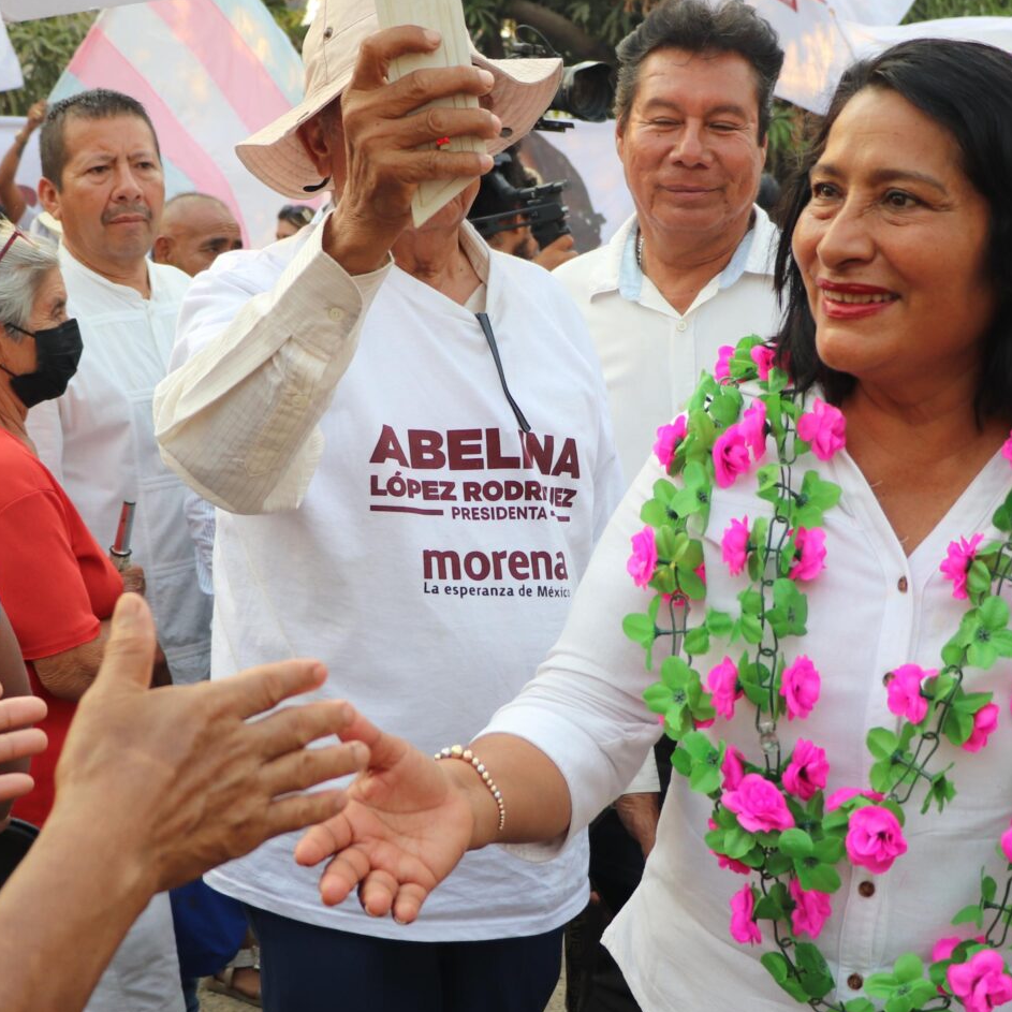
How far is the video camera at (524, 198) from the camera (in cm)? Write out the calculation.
Edges: (510, 147), (544, 248)
Actual size ≈ 21.9 cm
Size in pixels = √((544 - 510)² + (248 - 147)²) = 107 px
Focal length ≈ 1550 px
Depth = focal length × actual size / size in pixels = 1550 × 21.9 / 107 = 317.2 cm
